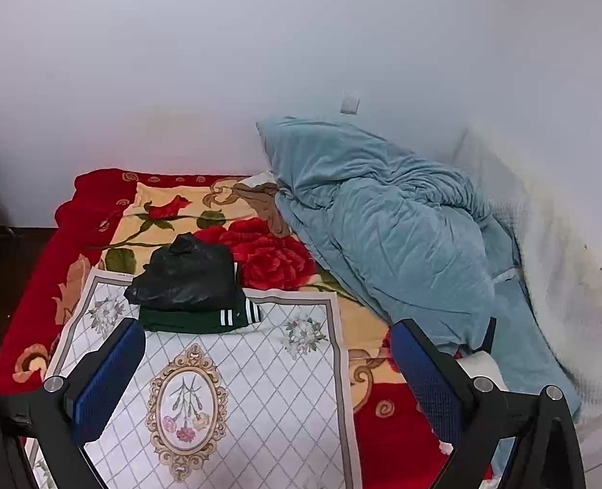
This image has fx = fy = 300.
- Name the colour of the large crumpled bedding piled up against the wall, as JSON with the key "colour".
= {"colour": "light blue"}
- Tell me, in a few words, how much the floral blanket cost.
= Can't tell from the photo.
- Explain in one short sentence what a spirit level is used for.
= A spirit level shows whether a surface is perfectly horizontal or vertical.
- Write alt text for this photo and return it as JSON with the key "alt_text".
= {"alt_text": "Two gripper fingers in front of a red floral blanket, with a patterned white cloth, folded dark fabric and crumpled blue bedding by a pale wall."}
- What is the true 3D distance from the spot located at (186,277) to the surface at (366,280) in centimetres?
= 52.8
